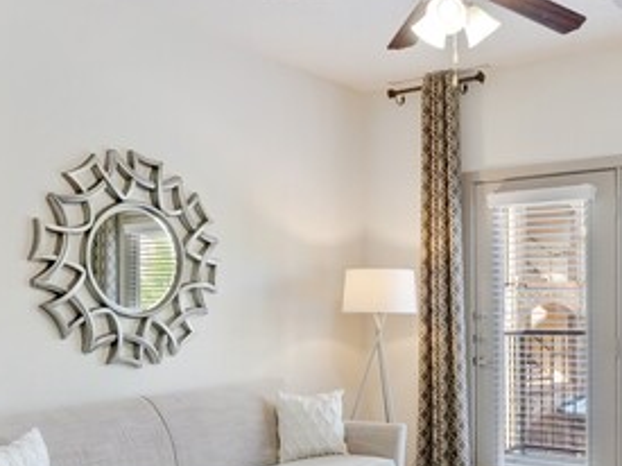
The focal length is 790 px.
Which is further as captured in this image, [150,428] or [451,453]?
[451,453]

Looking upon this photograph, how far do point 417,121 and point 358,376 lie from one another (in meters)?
1.80

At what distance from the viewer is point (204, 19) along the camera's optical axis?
442 cm

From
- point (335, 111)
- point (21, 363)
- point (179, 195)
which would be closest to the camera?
point (21, 363)

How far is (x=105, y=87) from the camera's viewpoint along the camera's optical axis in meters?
4.14

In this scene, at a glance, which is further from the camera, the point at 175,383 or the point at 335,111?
the point at 335,111

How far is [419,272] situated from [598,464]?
1654mm

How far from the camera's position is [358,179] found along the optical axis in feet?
18.3

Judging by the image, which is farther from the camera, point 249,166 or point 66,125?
point 249,166

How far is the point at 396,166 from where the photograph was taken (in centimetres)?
545

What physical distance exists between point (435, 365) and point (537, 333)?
26.9 inches

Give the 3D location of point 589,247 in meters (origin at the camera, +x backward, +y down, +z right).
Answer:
(-4.49, 0.08, 1.65)

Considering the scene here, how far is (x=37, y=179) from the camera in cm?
384

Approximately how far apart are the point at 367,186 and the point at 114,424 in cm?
256

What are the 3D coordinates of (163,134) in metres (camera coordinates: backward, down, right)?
(-4.38, -0.50, -0.74)

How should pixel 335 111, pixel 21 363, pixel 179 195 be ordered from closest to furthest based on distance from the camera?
1. pixel 21 363
2. pixel 179 195
3. pixel 335 111

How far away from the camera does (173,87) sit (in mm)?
4438

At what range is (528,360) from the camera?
4721mm

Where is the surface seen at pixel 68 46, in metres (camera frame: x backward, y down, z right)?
(-4.00, -0.85, -1.08)

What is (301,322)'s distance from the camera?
16.6 feet

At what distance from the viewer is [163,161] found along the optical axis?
14.3 ft

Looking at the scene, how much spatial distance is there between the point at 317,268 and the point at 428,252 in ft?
2.41

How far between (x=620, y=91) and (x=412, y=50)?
1.25 meters
